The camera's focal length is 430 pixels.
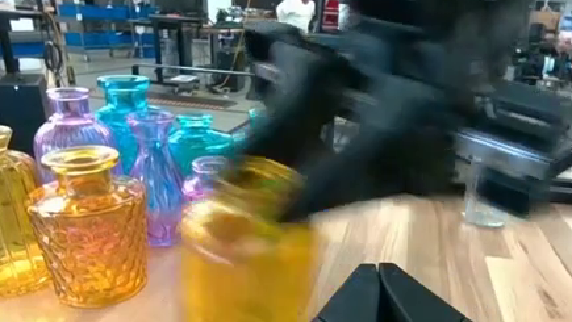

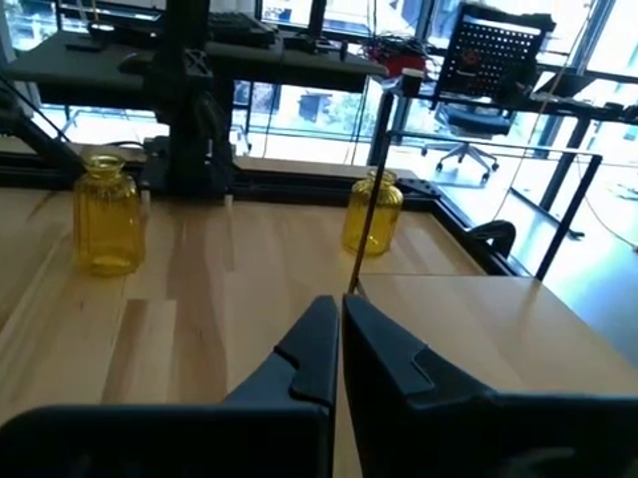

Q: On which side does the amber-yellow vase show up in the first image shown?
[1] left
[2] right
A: 1
